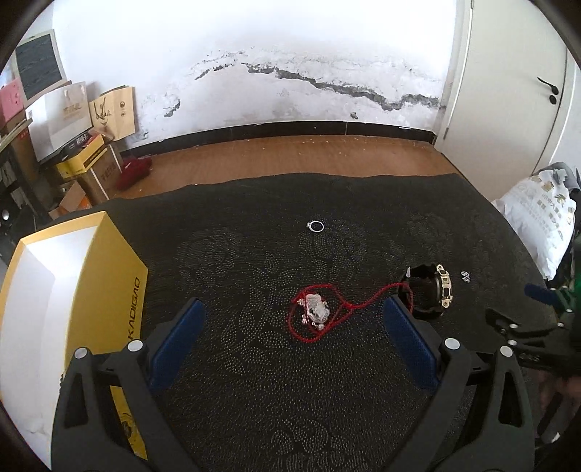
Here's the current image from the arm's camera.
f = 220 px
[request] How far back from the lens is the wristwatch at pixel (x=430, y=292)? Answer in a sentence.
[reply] Looking through the camera, the wristwatch at pixel (x=430, y=292) is about 203 mm away.
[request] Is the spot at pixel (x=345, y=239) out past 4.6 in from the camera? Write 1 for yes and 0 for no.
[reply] 1
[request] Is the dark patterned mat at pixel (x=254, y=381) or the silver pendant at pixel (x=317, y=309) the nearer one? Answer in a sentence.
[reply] Comparing the dark patterned mat at pixel (x=254, y=381) with the silver pendant at pixel (x=317, y=309), the nearer to the camera is the dark patterned mat.
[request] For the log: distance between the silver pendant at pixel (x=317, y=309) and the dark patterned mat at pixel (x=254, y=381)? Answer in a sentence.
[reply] The distance of the silver pendant at pixel (x=317, y=309) from the dark patterned mat at pixel (x=254, y=381) is about 96 mm.
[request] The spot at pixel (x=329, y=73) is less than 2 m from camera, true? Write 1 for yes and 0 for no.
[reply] 1
